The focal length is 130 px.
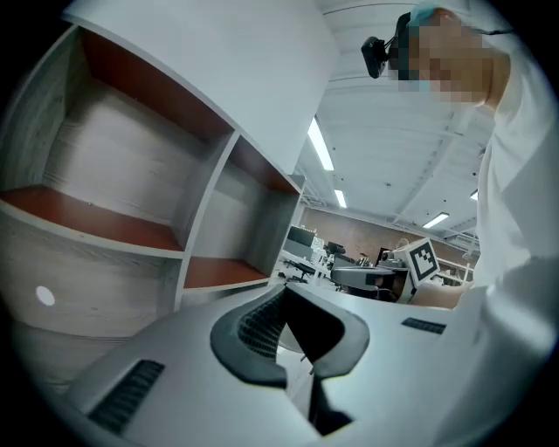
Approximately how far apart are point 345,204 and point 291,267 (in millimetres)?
2579

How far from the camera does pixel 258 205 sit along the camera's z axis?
451 millimetres

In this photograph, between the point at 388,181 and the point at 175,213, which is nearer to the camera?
the point at 175,213

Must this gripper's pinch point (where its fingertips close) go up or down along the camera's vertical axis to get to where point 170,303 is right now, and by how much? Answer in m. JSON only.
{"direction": "down", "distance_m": 0.095}

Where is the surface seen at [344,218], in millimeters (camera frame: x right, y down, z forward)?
(2211, -112, 4294)

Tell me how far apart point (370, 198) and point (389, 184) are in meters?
0.977

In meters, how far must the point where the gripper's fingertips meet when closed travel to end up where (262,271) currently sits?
0.317

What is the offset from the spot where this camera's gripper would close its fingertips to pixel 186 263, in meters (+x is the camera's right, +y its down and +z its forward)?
(-0.154, 0.011, 0.065)

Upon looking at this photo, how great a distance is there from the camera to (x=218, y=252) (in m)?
0.367

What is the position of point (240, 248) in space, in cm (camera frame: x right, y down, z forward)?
(-13.6, 9.0, 43.2)

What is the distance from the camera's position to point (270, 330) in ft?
0.266

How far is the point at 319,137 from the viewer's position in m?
1.579

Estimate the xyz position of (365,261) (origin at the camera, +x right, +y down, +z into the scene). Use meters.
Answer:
(1.463, 0.684, 1.995)

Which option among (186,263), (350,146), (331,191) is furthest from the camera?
(331,191)

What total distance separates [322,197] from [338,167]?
1.784 metres

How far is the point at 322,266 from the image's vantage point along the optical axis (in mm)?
2183

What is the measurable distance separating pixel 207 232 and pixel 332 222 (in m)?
4.596

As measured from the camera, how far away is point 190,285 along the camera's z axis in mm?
192

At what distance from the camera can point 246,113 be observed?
0.304m

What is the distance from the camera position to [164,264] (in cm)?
22.3

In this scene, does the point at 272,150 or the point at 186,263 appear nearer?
the point at 186,263

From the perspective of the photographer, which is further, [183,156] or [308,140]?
[308,140]

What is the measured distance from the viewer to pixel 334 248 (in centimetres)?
366.3

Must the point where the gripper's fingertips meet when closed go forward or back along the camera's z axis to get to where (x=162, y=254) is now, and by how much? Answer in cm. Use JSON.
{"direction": "forward", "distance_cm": 3.4}

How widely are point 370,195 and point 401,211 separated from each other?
1227 millimetres

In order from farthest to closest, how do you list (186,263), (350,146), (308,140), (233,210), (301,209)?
(301,209), (308,140), (350,146), (233,210), (186,263)

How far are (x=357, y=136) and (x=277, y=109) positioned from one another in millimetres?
2038
